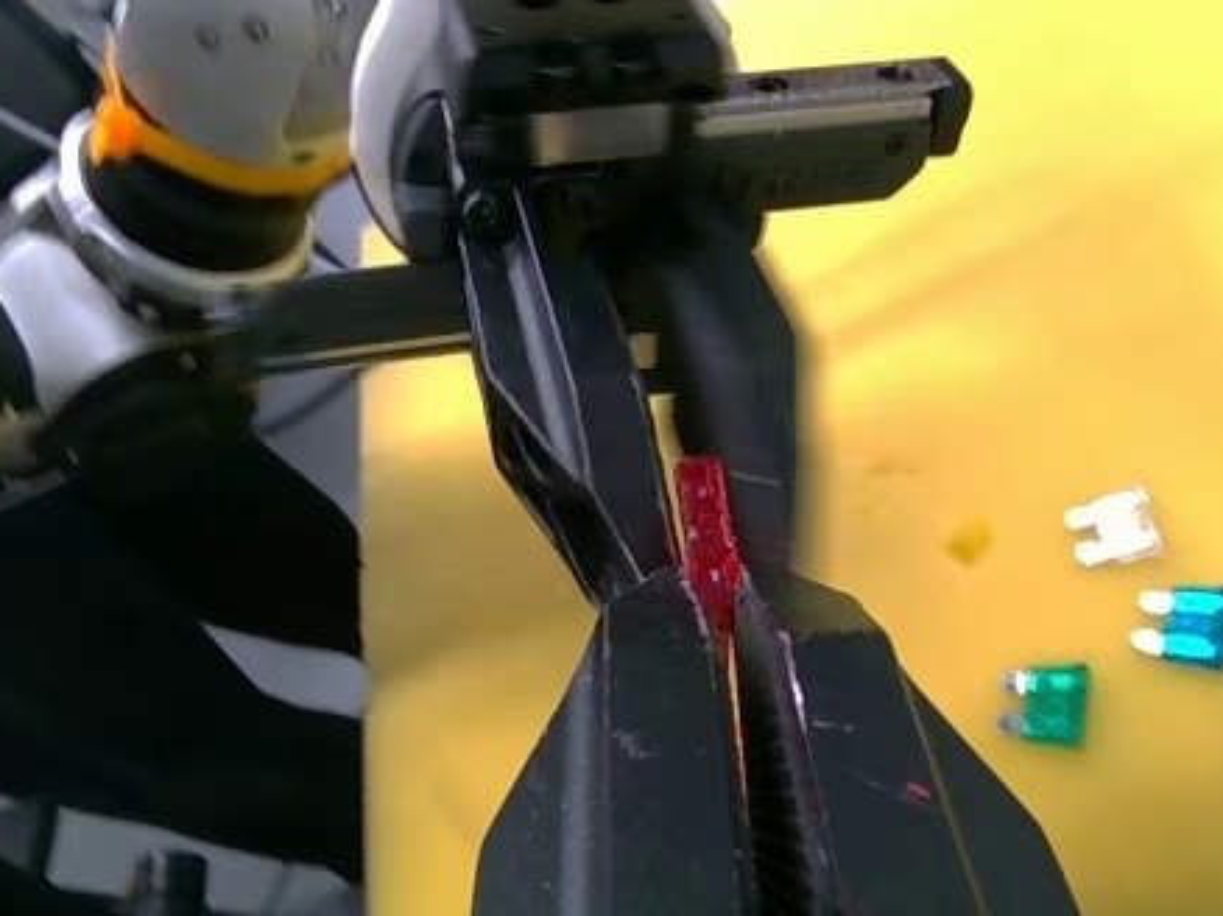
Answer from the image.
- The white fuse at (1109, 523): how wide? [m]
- 0.017 m
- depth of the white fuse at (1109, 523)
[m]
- 0.252 m
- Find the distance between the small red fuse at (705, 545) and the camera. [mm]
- 96 mm
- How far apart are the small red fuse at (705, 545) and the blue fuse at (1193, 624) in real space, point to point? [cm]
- 17.4 cm
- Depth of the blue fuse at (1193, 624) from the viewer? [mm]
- 226 mm
